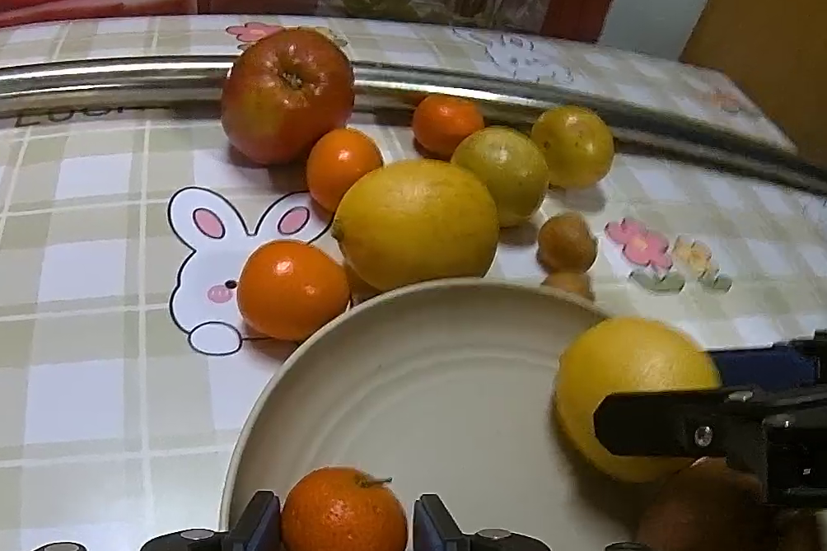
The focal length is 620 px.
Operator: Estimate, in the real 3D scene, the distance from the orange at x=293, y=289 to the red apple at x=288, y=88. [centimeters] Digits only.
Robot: 10.0
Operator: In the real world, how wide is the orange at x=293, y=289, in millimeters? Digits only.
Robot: 36
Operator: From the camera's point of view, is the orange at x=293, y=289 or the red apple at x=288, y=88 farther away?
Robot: red apple
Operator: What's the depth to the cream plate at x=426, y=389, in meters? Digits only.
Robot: 0.214
